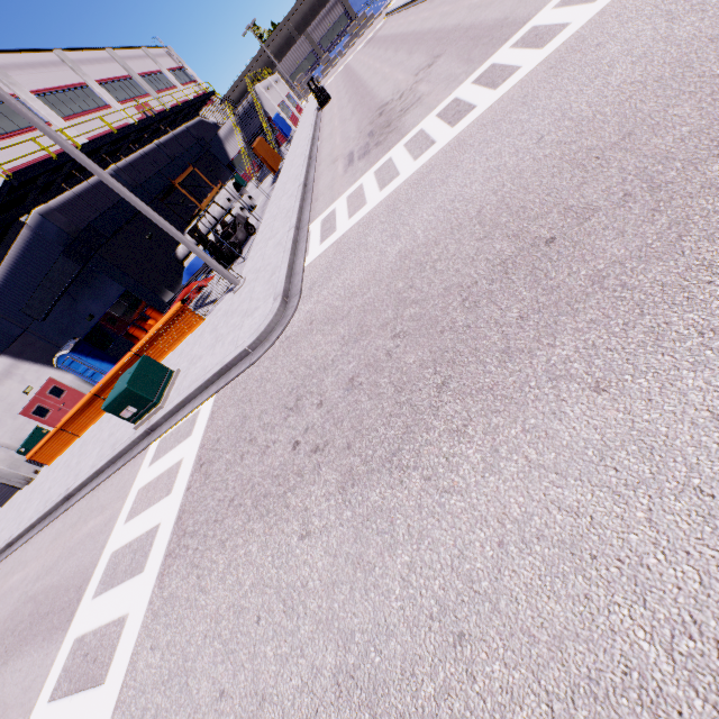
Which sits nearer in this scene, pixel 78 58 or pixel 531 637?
pixel 531 637

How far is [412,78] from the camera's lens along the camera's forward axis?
46.4ft

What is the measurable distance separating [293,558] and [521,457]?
2.69 m

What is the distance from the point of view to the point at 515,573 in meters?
2.52

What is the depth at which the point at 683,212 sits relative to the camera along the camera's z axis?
3.22m

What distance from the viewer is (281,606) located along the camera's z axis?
3.71 meters

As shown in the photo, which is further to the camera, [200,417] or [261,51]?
[261,51]

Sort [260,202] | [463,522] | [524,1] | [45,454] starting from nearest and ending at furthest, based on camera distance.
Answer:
[463,522], [524,1], [45,454], [260,202]

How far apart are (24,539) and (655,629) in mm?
18563

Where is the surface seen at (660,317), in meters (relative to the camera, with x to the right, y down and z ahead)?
(2.38, -0.33, 2.85)

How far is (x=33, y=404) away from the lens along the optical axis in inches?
807

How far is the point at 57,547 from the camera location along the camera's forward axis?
10.1 metres

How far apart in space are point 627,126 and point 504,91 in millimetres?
4074

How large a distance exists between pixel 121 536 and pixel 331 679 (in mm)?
6669

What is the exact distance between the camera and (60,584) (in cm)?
830

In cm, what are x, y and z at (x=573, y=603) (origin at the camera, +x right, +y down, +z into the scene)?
(132, 151, 222)

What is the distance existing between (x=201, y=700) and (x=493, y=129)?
30.7 feet

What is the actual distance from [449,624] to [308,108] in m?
50.1

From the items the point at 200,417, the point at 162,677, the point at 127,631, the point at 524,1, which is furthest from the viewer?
the point at 524,1

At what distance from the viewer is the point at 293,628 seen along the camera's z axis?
3.46 meters

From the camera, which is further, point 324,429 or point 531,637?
point 324,429

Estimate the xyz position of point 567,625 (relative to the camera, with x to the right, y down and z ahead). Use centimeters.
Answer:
(127, 162, 219)

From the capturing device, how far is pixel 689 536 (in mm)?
2057
